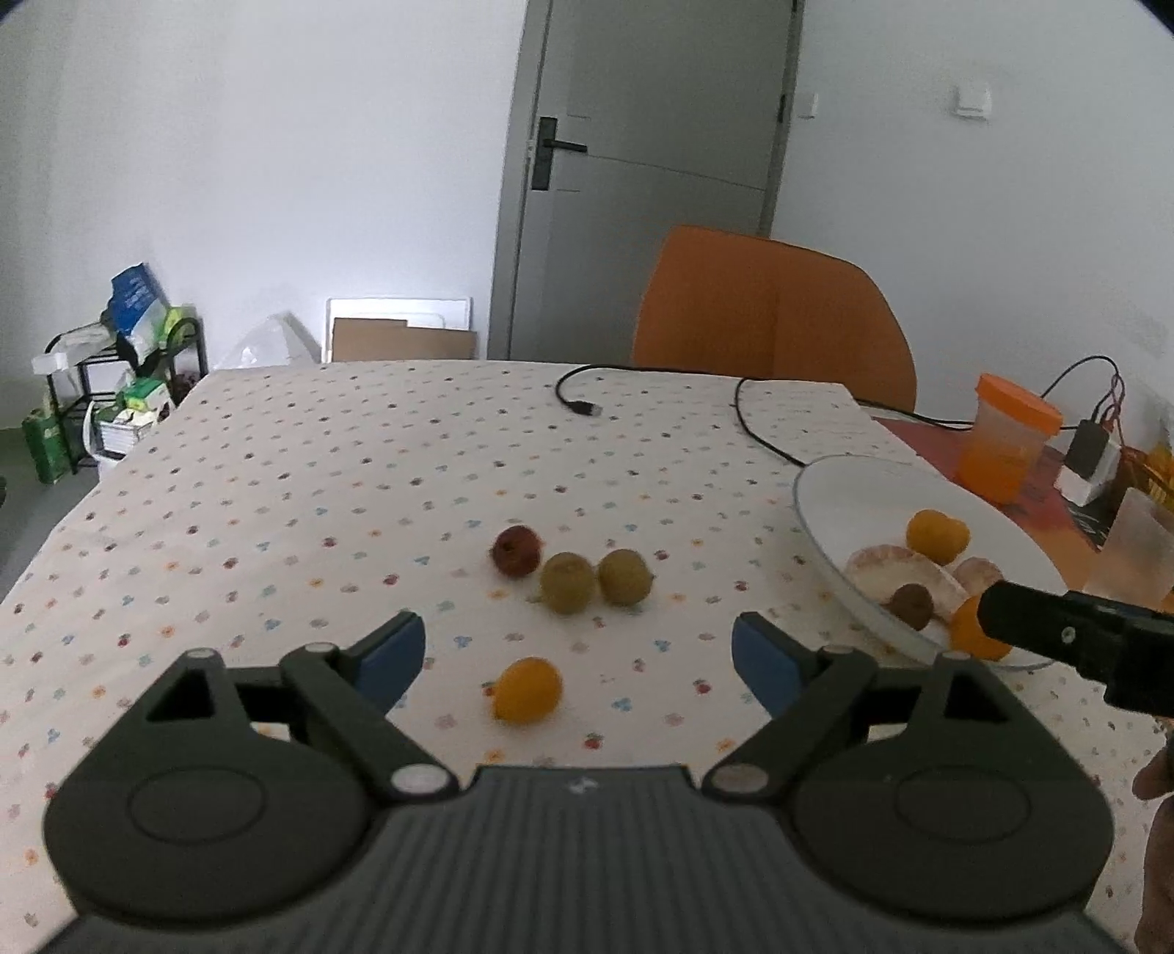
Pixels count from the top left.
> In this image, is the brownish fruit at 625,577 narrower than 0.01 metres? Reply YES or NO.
NO
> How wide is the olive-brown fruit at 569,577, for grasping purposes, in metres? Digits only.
0.024
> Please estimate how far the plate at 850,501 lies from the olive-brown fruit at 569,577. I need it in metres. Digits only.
0.207
